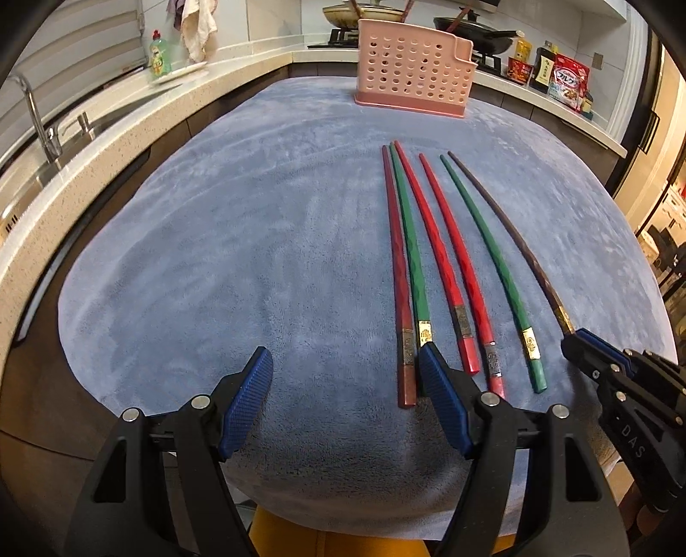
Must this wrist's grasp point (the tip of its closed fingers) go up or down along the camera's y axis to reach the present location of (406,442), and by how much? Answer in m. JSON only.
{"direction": "down", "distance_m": 0.041}

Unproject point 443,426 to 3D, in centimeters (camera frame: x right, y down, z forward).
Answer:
(3.4, 5.1, 7.5)

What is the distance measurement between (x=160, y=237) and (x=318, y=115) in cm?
25.5

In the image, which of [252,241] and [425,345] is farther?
[252,241]

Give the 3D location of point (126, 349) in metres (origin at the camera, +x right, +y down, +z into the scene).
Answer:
(-0.135, 0.044, 0.118)

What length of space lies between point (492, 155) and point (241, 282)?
0.321m

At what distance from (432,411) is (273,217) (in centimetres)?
15.8

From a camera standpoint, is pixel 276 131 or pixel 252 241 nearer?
pixel 252 241

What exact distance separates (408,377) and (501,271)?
0.101 m

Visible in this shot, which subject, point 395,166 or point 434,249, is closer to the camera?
point 434,249

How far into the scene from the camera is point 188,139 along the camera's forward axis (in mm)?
336

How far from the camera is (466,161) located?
0.250 metres

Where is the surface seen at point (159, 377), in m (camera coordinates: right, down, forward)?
(-0.101, 0.055, 0.112)

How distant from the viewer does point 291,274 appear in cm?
15.3

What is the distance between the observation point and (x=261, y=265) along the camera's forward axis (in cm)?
15.7

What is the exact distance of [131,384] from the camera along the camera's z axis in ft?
0.349

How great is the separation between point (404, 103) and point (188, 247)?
365mm

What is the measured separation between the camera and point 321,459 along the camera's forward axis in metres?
0.097

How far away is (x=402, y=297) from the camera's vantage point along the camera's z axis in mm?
143

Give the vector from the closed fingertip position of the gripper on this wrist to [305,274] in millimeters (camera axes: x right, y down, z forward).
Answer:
(-23, -37, 23)

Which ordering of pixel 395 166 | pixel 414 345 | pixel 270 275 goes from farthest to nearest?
pixel 395 166 > pixel 270 275 > pixel 414 345

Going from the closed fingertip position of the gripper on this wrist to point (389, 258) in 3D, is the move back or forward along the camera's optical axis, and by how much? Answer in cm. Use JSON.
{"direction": "forward", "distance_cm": 3.2}

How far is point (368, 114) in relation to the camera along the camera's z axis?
1.027ft

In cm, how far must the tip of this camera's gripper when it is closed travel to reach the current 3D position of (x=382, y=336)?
2.1

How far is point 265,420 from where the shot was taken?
0.347 feet

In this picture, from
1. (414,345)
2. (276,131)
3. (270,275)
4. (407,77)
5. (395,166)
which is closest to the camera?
(414,345)

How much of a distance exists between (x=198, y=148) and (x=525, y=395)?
380 millimetres
